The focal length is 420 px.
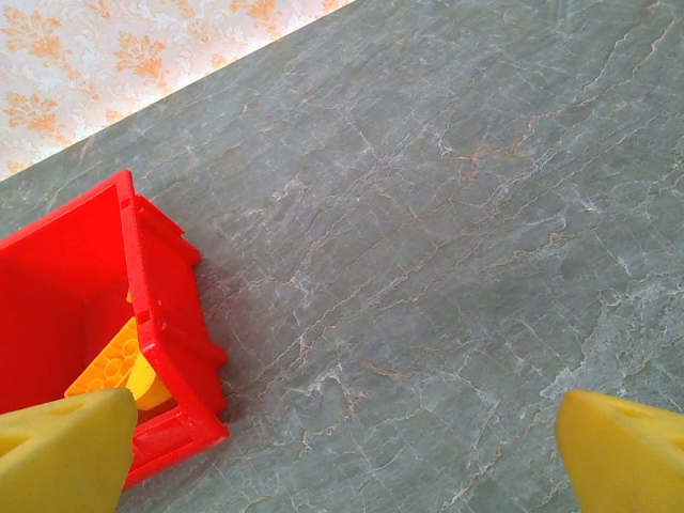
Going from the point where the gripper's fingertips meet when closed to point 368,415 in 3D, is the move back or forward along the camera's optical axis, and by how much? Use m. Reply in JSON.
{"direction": "forward", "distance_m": 0.137}

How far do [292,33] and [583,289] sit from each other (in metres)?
0.386

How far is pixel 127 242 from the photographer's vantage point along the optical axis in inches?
9.47

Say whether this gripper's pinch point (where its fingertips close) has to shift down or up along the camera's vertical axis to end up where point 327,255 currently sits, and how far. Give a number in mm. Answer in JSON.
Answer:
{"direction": "up", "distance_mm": 33}

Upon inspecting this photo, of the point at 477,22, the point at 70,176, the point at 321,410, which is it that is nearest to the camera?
the point at 321,410

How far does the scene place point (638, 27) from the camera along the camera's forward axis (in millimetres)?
304

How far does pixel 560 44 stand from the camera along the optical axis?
319 mm

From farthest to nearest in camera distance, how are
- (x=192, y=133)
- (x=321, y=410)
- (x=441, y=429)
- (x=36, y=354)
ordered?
(x=192, y=133) → (x=36, y=354) → (x=321, y=410) → (x=441, y=429)

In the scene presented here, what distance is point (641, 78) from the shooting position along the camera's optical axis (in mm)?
282

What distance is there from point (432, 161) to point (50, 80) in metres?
0.424

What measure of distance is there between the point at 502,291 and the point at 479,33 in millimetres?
240

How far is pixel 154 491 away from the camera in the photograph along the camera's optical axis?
247 mm

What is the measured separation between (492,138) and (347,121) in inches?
4.71

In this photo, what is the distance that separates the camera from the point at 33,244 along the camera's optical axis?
0.281 m

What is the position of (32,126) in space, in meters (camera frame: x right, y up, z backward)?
(-0.362, 0.146, -0.477)

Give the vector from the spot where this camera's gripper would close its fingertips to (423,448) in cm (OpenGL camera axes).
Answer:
(3.9, -6.5, -12.0)

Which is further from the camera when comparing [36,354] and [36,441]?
[36,354]

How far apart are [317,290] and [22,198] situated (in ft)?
1.273

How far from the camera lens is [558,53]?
31.6 cm

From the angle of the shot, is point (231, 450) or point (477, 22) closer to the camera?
point (231, 450)

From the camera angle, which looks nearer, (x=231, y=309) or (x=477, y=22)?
(x=231, y=309)

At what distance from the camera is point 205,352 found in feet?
0.798

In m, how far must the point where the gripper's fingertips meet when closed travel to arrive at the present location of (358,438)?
0.148

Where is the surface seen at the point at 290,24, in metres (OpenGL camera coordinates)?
(-0.062, 0.255, -0.462)

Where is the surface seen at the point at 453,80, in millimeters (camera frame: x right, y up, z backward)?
(87, 139, -336)

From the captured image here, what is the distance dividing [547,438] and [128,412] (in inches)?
7.42

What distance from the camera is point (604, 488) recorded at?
0.257 ft
